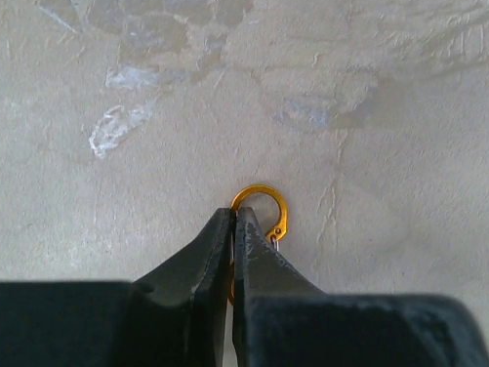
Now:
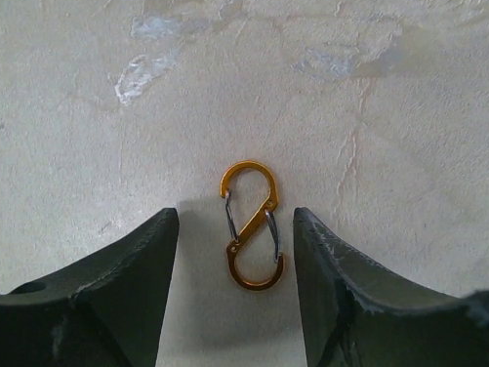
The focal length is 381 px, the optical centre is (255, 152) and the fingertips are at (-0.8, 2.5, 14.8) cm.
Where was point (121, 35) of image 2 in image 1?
[95, 85]
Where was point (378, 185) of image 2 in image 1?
[357, 235]
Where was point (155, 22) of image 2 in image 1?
[131, 72]
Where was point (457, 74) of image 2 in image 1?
[430, 125]
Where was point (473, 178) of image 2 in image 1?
[448, 225]
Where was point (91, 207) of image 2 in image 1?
[64, 265]
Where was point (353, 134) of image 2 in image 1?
[332, 185]
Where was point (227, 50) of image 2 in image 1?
[206, 101]
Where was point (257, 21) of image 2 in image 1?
[235, 72]
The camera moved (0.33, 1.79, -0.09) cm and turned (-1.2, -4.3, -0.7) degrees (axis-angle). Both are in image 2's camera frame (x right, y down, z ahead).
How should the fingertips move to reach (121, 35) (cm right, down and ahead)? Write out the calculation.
Same point in image 1: (95, 85)
Lens distortion: small
Corrected for the turn = (95, 85) rotated by (1.2, 4.3, 0.7) degrees = (128, 77)
Disparity in y = 77 - 35 = 42 px
Pixels from centre = 77 - 152 = -75 px
Depth = (focal length × move down - pixels from centre × move ahead) / disparity = (381 × 1.79 - (-75) × (-0.09)) / 42 = (681.99 - 6.75) / 42 = 675.24 / 42 = 16.1 cm
Right of the camera = (x - centre x) × depth / focal length = (121 - 255) × 16.1 / 381 = -5.7 cm
Down from the camera = (y - centre y) × depth / focal length = (35 - 152) × 16.1 / 381 = -4.9 cm
Offset = (right, down, depth) - fingertips = (-5.7, -4.9, 16.1) - (-0.8, 2.5, 14.8) = (-4.9, -7.4, 1.3) cm
Between the fingers? no
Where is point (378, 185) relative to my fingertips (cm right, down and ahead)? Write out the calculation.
Same point in image 1: (357, 235)
Lens distortion: small
Corrected for the turn = (357, 235) rotated by (1.2, 4.3, 0.7) degrees = (387, 230)
Disparity in y = 230 - 185 = 45 px
Pixels from centre = 230 - 152 = 78 px
Depth = (focal length × move down - pixels from centre × move ahead) / disparity = (381 × 1.79 - 78 × (-0.09)) / 45 = (681.99 - (-7.02)) / 45 = 689.01 / 45 = 15.3 cm
Right of the camera = (x - centre x) × depth / focal length = (378 - 255) × 15.3 / 381 = 4.9 cm
Down from the camera = (y - centre y) × depth / focal length = (185 - 152) × 15.3 / 381 = 1.3 cm
Offset = (right, down, depth) - fingertips = (4.9, 1.3, 15.3) - (-0.8, 2.5, 14.8) = (5.7, -1.2, 0.5) cm
Between the fingers? no
